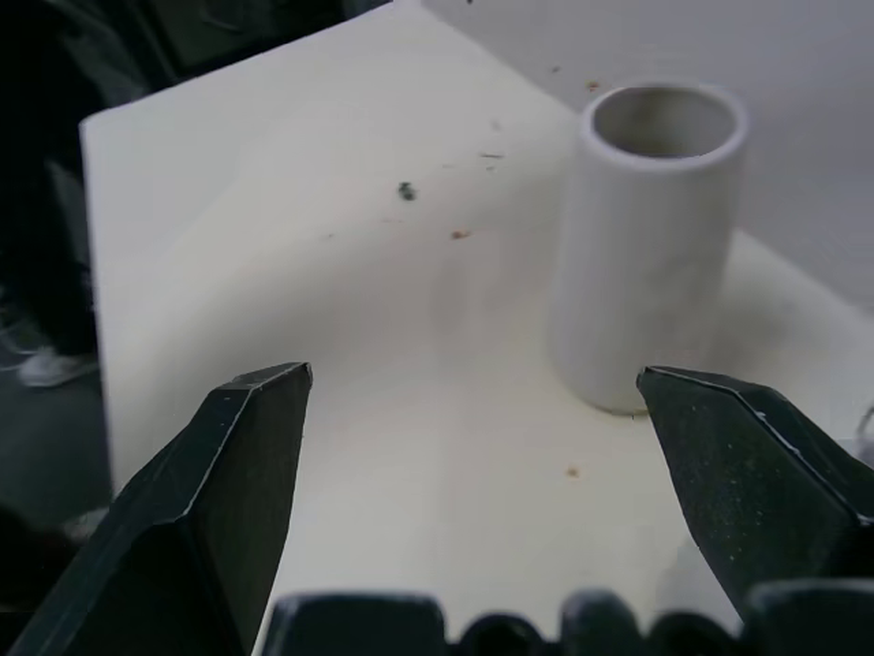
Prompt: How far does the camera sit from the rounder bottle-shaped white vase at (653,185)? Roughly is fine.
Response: 19cm

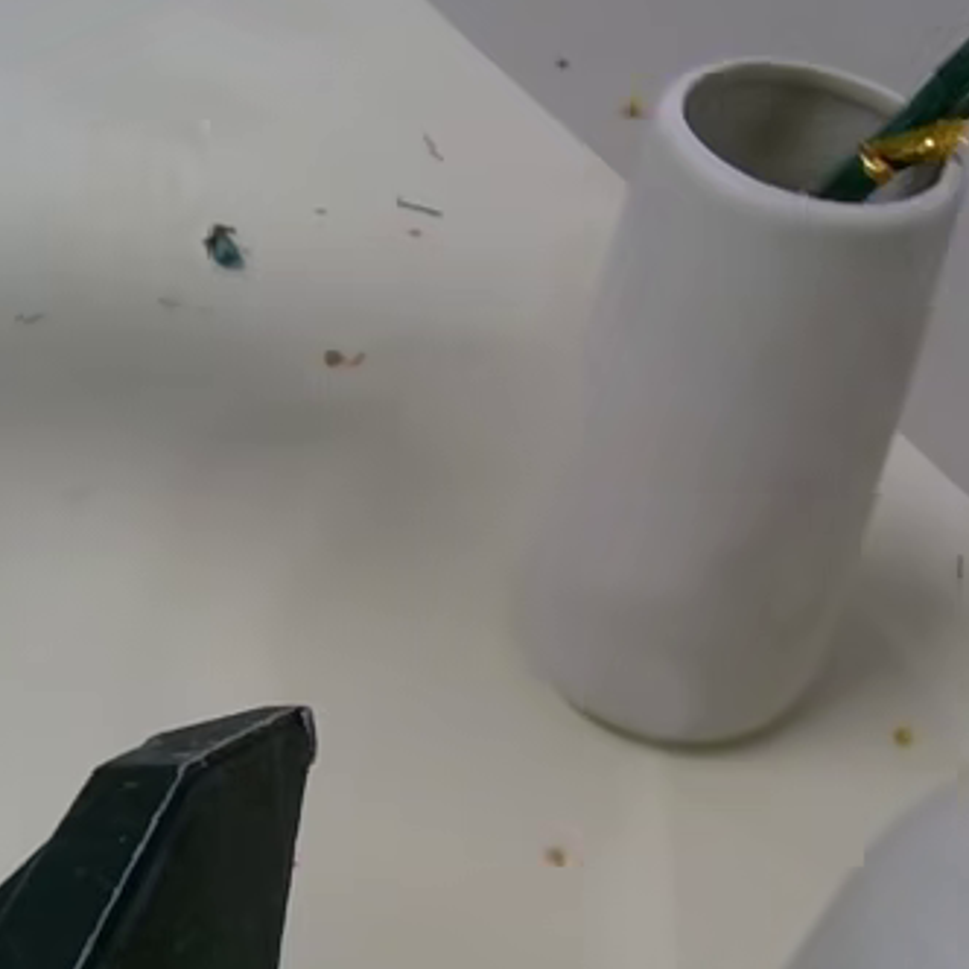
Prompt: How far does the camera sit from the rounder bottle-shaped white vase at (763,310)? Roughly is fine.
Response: 21cm

